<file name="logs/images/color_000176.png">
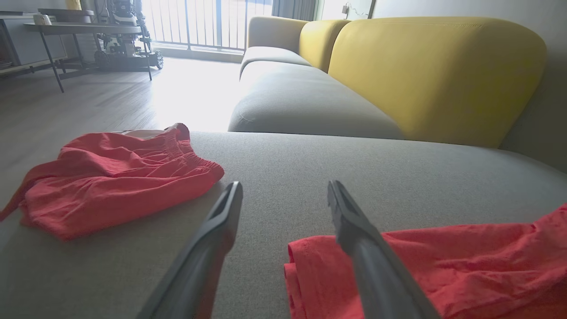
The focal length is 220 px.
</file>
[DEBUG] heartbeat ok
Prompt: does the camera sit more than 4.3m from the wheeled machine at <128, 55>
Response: no

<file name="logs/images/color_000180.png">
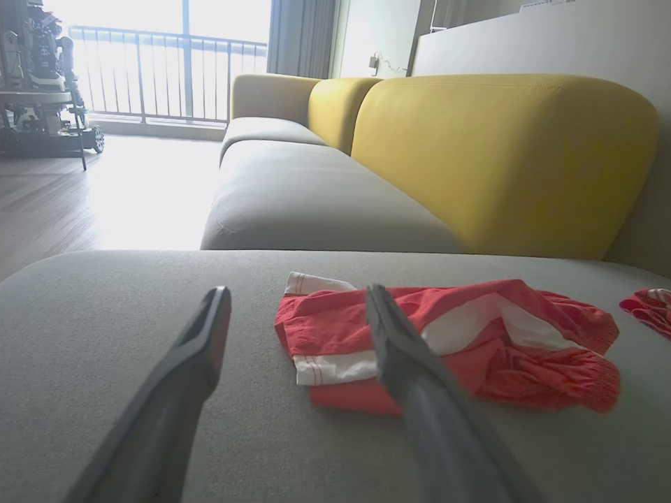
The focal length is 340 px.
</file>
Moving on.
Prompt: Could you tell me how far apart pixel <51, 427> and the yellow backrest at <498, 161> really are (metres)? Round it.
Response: 0.8m

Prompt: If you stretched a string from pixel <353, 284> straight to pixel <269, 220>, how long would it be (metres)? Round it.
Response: 0.3m

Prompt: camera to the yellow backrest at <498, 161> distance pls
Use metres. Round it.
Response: 0.7m

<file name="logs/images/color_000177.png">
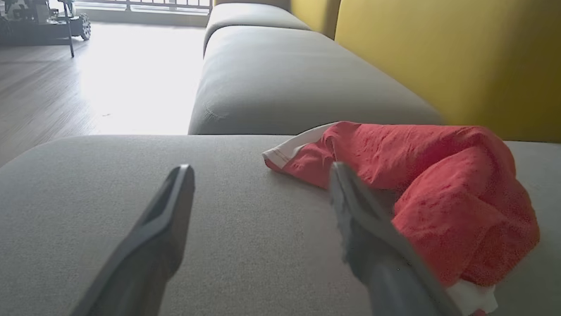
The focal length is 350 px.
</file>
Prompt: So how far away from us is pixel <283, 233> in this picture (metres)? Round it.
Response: 0.3m

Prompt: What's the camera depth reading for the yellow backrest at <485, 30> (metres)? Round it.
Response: 0.7m

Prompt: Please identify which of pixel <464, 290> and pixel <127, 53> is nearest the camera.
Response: pixel <464, 290>

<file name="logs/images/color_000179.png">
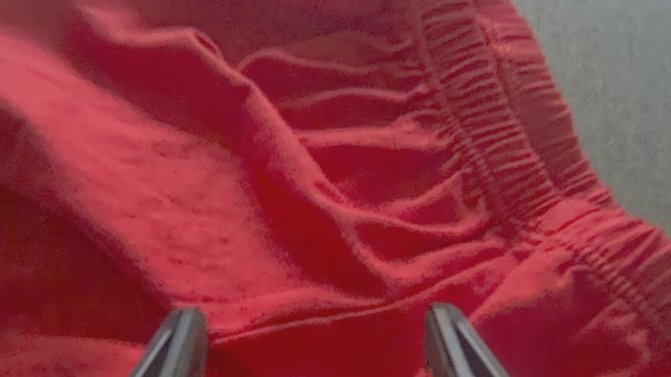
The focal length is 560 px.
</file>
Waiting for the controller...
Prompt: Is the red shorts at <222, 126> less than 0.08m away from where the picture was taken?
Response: no

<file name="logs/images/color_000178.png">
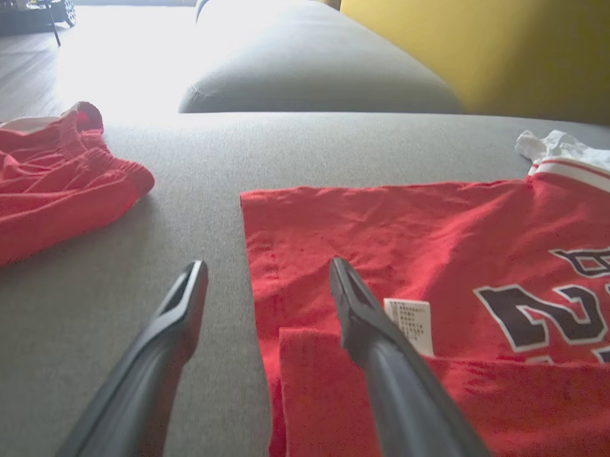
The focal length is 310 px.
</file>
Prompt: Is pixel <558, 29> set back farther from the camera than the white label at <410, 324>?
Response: yes

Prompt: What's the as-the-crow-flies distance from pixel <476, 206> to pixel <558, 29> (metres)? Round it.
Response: 0.5m

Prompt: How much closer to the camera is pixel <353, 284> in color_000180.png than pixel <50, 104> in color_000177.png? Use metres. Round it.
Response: 1.0m

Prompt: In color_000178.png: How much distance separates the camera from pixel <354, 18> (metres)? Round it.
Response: 1.1m

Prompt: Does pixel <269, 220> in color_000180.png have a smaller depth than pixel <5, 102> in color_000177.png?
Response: yes

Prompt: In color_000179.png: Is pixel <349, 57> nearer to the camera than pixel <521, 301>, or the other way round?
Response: pixel <521, 301>

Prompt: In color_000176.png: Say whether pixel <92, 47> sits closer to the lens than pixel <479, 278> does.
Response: no

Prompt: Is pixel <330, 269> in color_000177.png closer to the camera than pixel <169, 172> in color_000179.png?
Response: no

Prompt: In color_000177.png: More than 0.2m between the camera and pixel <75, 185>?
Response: yes

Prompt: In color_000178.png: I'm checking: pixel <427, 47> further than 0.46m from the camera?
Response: yes

